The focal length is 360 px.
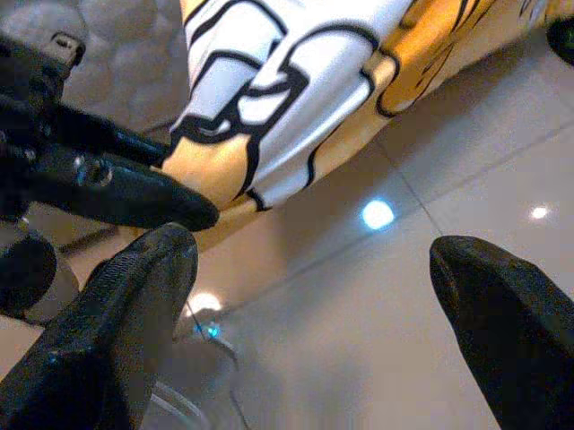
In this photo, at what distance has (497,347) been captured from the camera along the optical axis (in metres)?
0.074

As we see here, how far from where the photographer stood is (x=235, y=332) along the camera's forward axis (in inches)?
26.65

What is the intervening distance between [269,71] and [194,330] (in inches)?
23.68

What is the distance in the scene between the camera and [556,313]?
2.49 inches

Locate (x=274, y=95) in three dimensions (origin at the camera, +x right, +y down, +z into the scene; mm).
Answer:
(-5, -52, 160)

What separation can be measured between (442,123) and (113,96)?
733 millimetres

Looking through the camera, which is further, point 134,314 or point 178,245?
point 178,245

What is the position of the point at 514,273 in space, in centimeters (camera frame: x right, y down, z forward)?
(4.5, 1.2, 7.2)

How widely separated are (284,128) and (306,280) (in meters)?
0.583

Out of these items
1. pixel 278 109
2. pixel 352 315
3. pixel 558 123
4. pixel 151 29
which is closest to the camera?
pixel 278 109

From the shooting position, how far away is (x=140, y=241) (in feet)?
0.284

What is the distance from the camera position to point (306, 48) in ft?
0.531

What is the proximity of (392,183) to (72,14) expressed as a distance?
65.2 cm

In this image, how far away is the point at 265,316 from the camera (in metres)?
0.692

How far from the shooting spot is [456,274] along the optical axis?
0.088 m

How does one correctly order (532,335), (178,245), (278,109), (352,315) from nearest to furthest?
(532,335) < (178,245) < (278,109) < (352,315)

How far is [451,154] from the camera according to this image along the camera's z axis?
853mm

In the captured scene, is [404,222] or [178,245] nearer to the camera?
[178,245]

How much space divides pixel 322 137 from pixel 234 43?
61 mm

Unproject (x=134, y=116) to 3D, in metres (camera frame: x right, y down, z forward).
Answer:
(-0.195, -0.125, 0.466)

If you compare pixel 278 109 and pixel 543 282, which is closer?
pixel 543 282

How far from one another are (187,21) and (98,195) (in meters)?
0.134

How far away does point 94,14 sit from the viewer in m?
0.336
